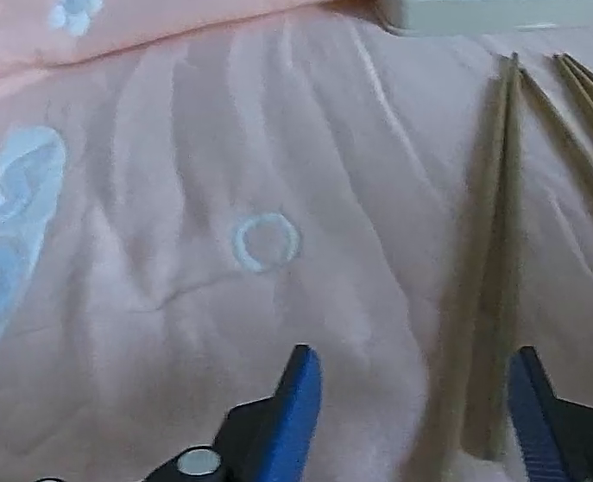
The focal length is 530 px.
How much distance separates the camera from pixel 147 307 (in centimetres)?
18.9

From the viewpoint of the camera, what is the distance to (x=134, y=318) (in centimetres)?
18.6

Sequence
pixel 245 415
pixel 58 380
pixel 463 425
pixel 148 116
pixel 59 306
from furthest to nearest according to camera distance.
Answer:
pixel 148 116, pixel 59 306, pixel 58 380, pixel 463 425, pixel 245 415

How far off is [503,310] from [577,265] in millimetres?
37

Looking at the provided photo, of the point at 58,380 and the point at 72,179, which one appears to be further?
the point at 72,179

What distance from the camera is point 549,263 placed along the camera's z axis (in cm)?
17.8

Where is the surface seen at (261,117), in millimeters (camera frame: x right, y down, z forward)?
(-19, -61, 262)

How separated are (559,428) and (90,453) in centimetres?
13.8

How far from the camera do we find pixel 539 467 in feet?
0.270

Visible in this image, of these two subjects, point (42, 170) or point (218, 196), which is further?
point (42, 170)

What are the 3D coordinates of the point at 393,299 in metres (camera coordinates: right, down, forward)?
(0.032, 0.020, 0.177)

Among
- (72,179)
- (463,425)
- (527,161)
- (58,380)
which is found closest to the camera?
(463,425)

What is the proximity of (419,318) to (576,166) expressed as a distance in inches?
4.36

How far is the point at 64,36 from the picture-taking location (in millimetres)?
327

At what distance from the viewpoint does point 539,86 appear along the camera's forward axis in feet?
0.831

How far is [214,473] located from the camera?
78 millimetres

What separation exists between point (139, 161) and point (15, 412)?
0.131 m

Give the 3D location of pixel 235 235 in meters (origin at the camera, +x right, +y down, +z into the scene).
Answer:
(-0.024, -0.002, 0.208)

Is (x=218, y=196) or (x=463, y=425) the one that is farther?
(x=218, y=196)

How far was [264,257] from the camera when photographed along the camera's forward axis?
197 millimetres

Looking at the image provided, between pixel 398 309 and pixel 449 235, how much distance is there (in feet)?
0.129

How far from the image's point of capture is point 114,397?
0.541ft

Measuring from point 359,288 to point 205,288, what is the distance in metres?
0.055
